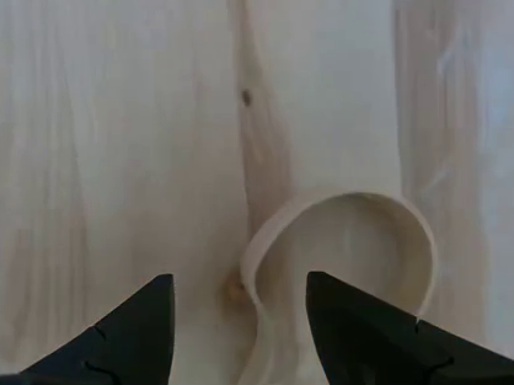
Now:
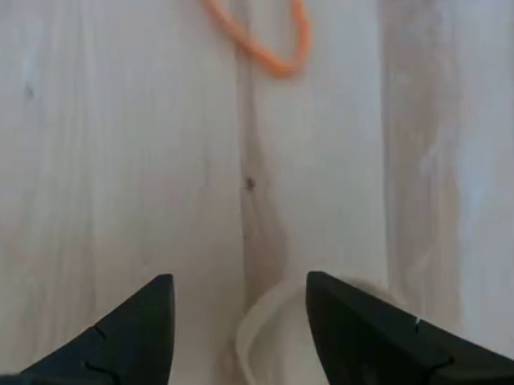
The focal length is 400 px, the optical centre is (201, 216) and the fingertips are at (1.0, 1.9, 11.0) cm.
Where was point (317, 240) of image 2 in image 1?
[325, 157]
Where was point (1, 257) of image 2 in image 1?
out of view
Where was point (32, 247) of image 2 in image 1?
[14, 185]
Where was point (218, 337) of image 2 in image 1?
[220, 267]
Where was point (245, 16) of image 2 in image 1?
out of view
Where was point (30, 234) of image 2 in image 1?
[9, 171]
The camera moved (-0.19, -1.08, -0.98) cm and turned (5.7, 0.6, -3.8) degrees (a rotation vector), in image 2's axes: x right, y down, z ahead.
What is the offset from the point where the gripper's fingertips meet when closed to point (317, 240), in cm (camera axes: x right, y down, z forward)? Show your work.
Match in image 1: (325, 157)
Lens distortion: small
Without the rotation = (325, 157) rotated by (-5.7, -0.6, 3.8) degrees = (322, 205)
Shift in y = 205 − 240 = -35 px
Pixels from centre = 205 − 216 = -11 px
Depth = (focal length × move down − pixels from centre × move ahead) ÷ shift = (400 × (-1.08) − (-11) × (-0.98)) ÷ (-35) = (-432 − 10.78) ÷ (-35) = -442.78 ÷ (-35) = 12.7 cm
Right of the camera = (x − centre x) × depth ÷ focal length = (317 − 201) × 12.7 ÷ 400 = 3.7 cm
Down from the camera = (y − centre y) × depth ÷ focal length = (240 − 216) × 12.7 ÷ 400 = 0.8 cm
Offset = (right, down, depth) − fingertips = (3.7, 0.8, 12.7) − (1.0, 1.9, 11.0) = (2.7, -1.1, 1.7) cm
Would closing now pinch that exact spot? no
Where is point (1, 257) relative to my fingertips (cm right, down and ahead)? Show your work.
Match in image 1: out of view, so can't triangulate
Estimated depth ≈ 12.0 cm
Right of the camera = (x − centre x) × depth ÷ focal length = (1 − 201) × 12.0 ÷ 400 = -6.0 cm
Down from the camera = (y − centre y) × depth ÷ focal length = (257 − 216) × 12.0 ÷ 400 = 1.2 cm
Offset = (right, down, depth) − fingertips = (-6.0, 1.2, 12.0) − (1.0, 1.9, 11.0) = (-7.0, -0.7, 1.0) cm
Would closing now pinch that exact spot? no
